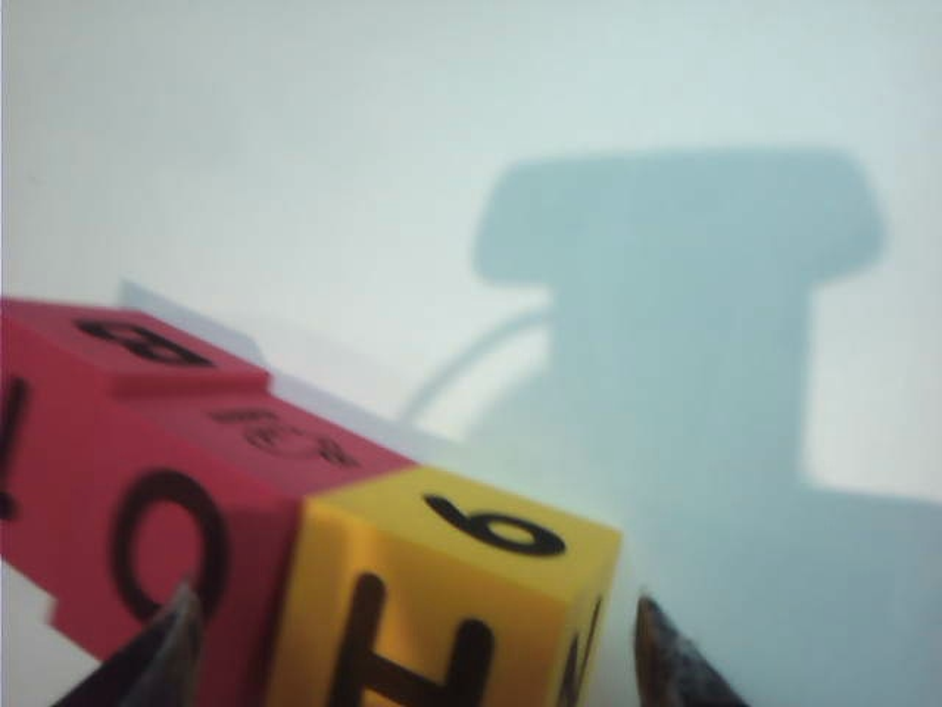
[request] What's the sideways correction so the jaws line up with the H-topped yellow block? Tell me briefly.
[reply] 4 millimeters to the right or so.
